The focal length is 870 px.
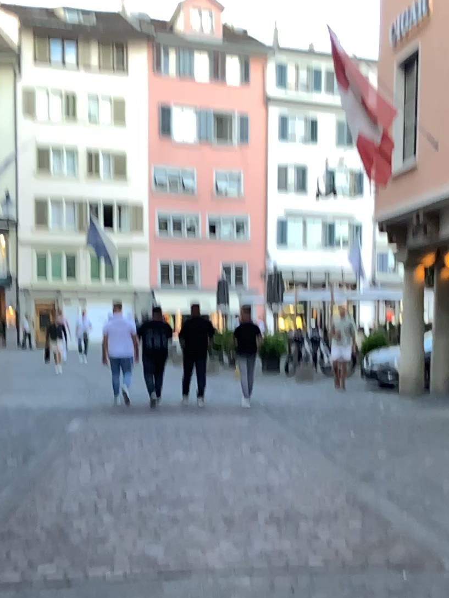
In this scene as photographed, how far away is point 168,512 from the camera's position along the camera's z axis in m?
4.87

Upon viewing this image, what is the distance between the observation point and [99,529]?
4.60 metres

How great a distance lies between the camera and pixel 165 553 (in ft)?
13.8

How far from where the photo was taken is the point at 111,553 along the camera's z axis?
4.24 meters

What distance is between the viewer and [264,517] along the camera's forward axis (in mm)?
4783
